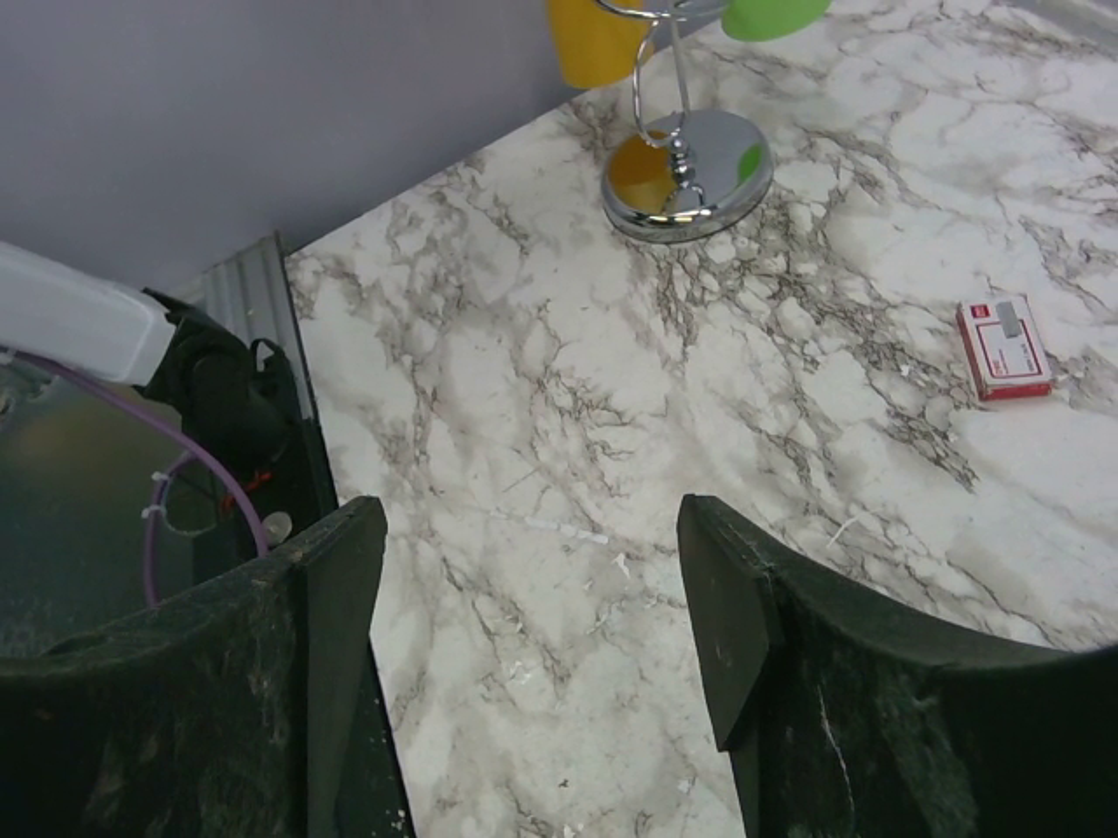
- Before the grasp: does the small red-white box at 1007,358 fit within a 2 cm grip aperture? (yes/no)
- No
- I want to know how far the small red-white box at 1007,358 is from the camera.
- 411 mm
